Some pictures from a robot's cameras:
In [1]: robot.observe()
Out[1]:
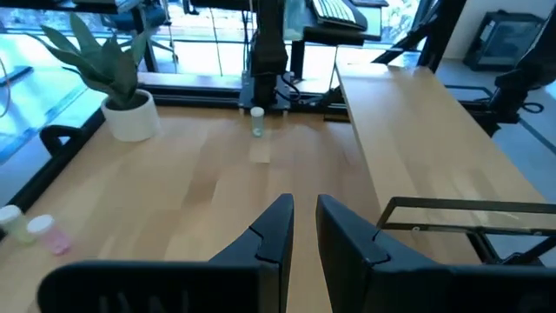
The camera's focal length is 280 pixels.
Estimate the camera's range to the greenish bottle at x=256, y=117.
Maybe 59.2 centimetres.
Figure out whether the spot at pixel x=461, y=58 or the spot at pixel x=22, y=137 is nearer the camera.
Pretty sure it's the spot at pixel x=22, y=137.
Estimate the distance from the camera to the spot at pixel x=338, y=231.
Around 7.8 centimetres.
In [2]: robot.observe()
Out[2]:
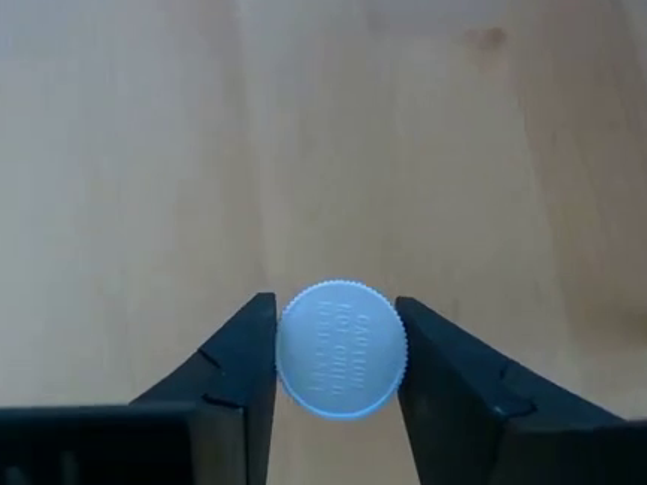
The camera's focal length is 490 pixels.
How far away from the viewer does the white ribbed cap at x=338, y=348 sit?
Close to 9.7 centimetres.
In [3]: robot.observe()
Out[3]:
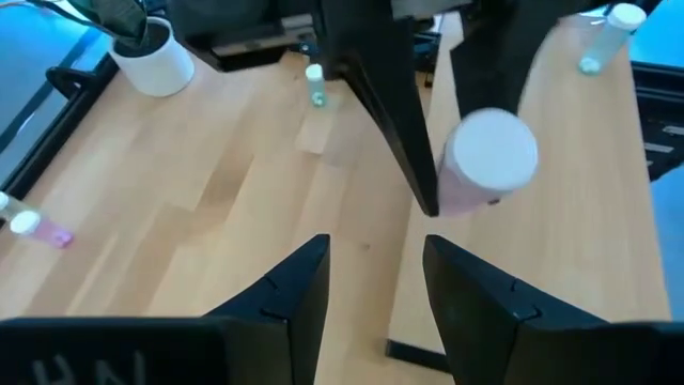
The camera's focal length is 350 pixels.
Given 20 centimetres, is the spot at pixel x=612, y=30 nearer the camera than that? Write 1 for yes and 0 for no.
0
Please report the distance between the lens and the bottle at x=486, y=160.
About 11.0 centimetres.
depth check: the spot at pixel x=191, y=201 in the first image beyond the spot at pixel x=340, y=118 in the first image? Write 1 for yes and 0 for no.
0
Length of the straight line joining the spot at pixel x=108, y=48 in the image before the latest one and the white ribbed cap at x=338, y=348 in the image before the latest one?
~14.1 centimetres
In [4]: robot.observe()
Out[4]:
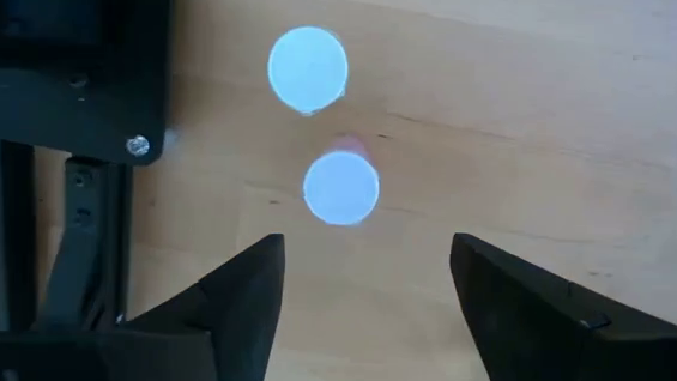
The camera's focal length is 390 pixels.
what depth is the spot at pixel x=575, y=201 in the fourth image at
The camera is 19.7 centimetres from the spot at pixel x=575, y=201 in the fourth image.
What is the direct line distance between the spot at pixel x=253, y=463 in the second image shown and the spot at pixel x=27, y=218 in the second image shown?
It's about 12.7 centimetres.
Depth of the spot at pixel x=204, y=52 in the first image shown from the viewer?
Close to 296.9 centimetres.
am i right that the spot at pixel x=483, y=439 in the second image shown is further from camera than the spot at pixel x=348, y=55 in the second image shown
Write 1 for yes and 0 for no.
0
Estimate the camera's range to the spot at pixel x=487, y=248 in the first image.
About 43.3 centimetres.
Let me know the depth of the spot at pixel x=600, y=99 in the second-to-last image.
Its depth is about 34.2 centimetres.
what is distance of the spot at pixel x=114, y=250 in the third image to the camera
The depth is 43.6 centimetres.
